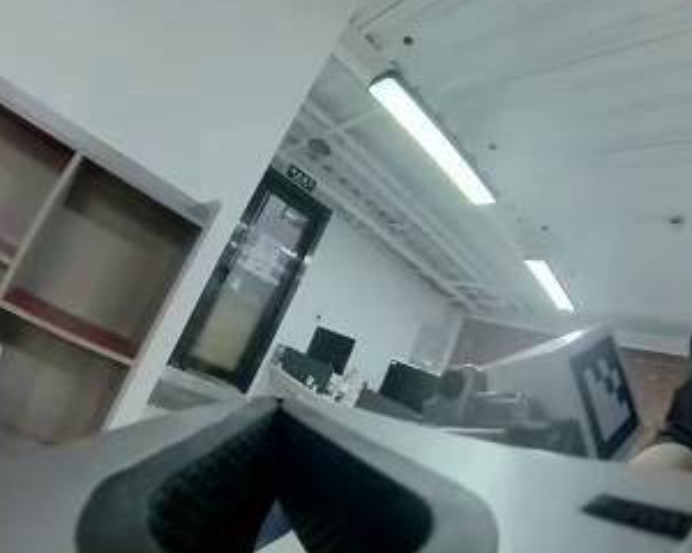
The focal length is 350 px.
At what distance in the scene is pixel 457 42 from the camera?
1691 mm

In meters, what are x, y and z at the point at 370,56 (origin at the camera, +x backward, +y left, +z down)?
(-1.892, -0.191, -1.326)

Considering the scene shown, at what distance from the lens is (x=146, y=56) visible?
552 mm

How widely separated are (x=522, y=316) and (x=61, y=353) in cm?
524.7

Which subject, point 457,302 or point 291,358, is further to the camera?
point 457,302

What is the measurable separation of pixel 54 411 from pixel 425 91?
246.4cm

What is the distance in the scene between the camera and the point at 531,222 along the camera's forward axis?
310.5cm

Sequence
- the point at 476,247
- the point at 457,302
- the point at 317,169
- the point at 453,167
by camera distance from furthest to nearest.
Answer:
the point at 457,302 > the point at 476,247 > the point at 317,169 > the point at 453,167

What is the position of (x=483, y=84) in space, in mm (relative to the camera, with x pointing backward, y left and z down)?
(-1908, -869, -1131)

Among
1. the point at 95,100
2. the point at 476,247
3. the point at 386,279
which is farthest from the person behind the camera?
the point at 386,279

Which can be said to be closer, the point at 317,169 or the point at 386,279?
the point at 317,169

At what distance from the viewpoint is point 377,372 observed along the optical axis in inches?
185.53

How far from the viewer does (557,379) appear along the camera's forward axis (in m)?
0.15

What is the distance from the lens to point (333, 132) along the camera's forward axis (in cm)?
265.8

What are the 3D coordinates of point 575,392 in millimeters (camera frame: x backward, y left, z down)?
(-145, -103, 52)

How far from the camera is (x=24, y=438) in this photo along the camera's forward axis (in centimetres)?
46.8

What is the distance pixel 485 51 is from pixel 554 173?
113.3cm

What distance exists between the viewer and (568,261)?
343.0 centimetres

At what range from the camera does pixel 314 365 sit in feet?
10.60

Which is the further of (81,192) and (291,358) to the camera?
(291,358)

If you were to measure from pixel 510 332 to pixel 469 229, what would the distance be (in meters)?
2.14

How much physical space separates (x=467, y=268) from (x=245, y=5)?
4.02 metres

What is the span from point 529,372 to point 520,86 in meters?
2.21
